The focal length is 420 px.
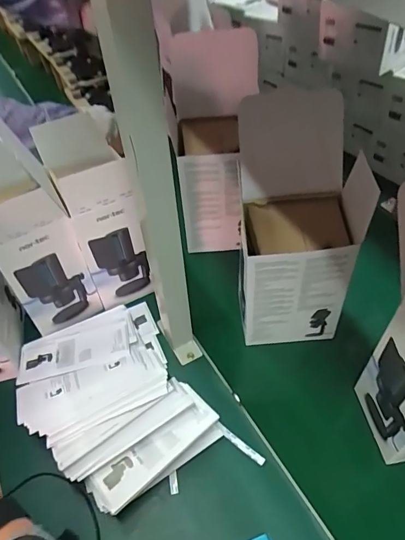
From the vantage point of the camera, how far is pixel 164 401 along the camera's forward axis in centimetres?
59.6

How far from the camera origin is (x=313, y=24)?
888mm

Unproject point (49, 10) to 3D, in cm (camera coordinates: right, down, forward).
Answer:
(-35.1, -59.8, 95.6)

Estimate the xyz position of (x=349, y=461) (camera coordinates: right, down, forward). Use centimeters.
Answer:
(24.7, 32.1, 69.6)

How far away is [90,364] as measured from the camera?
25.60 inches

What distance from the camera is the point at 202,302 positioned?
2.896 ft

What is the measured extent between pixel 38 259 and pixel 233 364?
0.440 meters

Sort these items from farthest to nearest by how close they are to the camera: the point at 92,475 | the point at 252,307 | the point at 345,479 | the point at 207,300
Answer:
the point at 207,300 > the point at 345,479 > the point at 252,307 > the point at 92,475

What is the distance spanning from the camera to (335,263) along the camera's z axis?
1.797ft

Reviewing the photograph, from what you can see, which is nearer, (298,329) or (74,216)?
(74,216)

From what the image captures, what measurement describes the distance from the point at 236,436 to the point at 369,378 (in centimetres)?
20.8

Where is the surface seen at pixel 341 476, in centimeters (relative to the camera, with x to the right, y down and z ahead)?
(23.2, 34.5, 69.4)

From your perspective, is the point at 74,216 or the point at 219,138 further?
the point at 219,138

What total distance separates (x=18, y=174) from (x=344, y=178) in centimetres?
48.4

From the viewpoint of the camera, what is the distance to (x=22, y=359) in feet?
2.233

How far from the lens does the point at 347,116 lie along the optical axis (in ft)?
3.001

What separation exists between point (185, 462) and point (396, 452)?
28.4 cm

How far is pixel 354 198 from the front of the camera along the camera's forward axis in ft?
1.799

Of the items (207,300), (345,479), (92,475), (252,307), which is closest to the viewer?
(92,475)

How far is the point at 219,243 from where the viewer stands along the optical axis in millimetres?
836

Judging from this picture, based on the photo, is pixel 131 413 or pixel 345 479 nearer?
pixel 131 413

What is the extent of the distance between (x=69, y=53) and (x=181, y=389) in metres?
1.090

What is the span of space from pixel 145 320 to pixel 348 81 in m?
0.643
